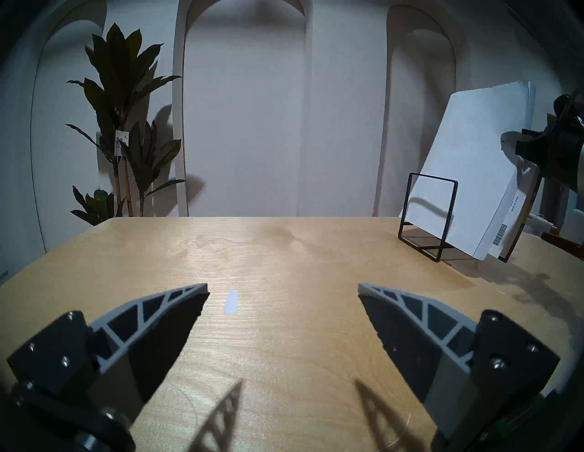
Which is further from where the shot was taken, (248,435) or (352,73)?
(352,73)

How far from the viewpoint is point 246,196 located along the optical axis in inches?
61.20

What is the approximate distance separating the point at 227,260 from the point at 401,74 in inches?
73.43

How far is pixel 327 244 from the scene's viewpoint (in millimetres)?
427

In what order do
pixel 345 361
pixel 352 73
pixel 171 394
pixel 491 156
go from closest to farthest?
1. pixel 171 394
2. pixel 345 361
3. pixel 491 156
4. pixel 352 73

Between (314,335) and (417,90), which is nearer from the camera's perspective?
(314,335)

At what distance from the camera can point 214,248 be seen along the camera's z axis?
38.9 centimetres

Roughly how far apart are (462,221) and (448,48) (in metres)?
2.082

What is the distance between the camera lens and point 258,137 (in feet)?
4.769

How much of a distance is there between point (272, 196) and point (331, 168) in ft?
1.492

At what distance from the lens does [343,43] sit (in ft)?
3.903

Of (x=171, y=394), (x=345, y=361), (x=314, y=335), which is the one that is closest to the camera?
(x=171, y=394)

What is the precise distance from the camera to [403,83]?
148.2 centimetres

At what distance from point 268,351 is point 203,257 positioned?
0.213m

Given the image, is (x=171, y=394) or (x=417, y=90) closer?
(x=171, y=394)

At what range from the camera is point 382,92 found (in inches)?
51.38

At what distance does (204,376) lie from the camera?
157mm

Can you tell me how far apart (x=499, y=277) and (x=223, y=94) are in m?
1.581

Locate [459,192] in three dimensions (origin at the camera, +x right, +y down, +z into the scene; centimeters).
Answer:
(30.7, -5.7, 36.0)

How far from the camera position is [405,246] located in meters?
0.423

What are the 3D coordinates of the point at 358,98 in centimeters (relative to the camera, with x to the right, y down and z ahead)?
(43.7, -78.0, 129.8)

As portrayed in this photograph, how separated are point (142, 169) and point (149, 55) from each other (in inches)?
21.20

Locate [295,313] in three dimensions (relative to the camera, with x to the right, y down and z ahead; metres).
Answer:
(0.009, 0.096, 0.236)
